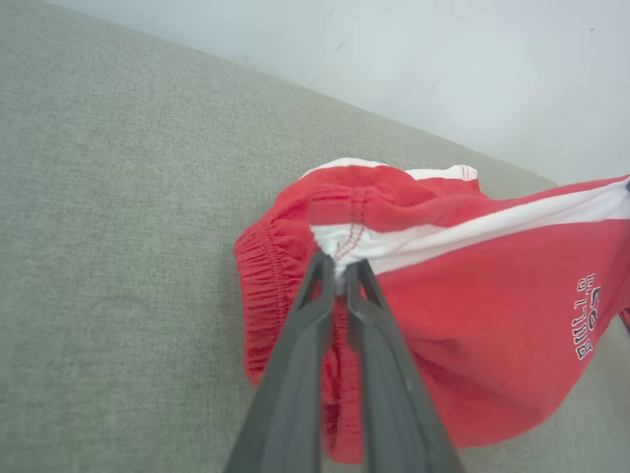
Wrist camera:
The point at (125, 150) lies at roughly 18.8 centimeters from the camera.
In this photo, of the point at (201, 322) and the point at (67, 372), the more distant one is the point at (201, 322).
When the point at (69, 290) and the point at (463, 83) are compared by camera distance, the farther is the point at (463, 83).
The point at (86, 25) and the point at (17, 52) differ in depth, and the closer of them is the point at (17, 52).
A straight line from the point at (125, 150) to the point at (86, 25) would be 15.5 centimeters long.
